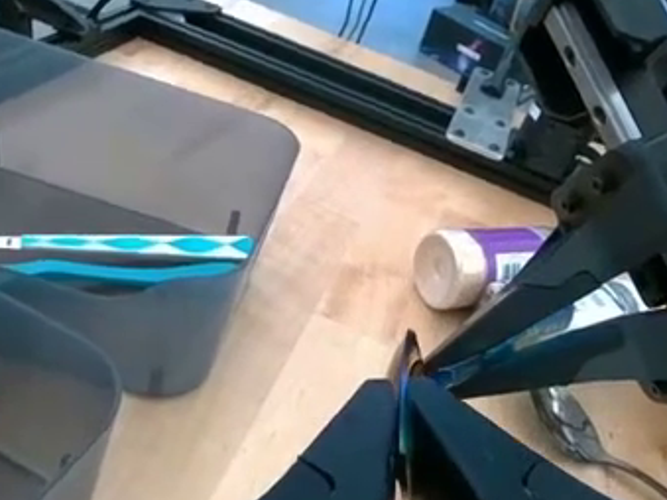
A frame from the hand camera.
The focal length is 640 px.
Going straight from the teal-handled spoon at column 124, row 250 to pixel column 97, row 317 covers 7.5 cm.
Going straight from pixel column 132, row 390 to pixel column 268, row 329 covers 8.0 cm.
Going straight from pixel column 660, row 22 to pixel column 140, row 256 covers 24.8 cm.
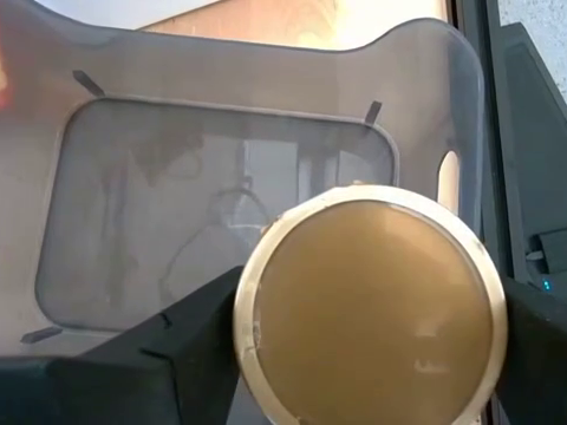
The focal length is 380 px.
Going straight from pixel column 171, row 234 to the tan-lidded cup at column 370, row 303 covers 14.3 cm.
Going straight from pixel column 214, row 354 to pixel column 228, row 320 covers 0.9 cm.
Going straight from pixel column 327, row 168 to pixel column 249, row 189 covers 4.2 cm.
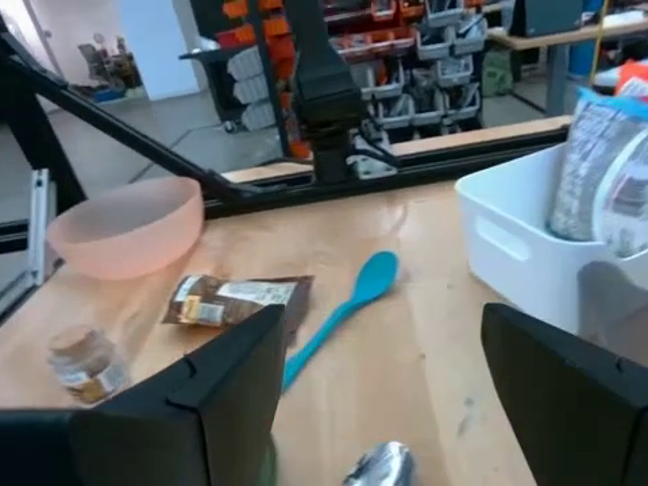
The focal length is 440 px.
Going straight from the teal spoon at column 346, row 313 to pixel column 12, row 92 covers 47.7 cm.
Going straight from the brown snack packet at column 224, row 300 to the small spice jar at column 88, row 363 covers 11.1 cm.
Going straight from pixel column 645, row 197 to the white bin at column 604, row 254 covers 9.3 cm.
